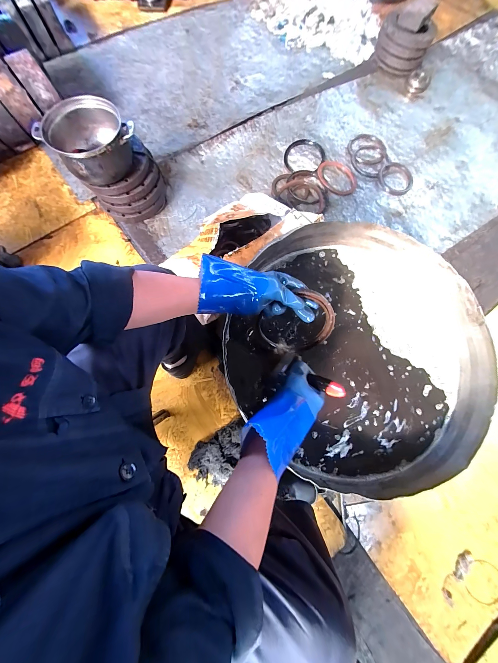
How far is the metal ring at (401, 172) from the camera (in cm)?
97.9
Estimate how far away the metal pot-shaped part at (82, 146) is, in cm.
72.7
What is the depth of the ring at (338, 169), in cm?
95.5
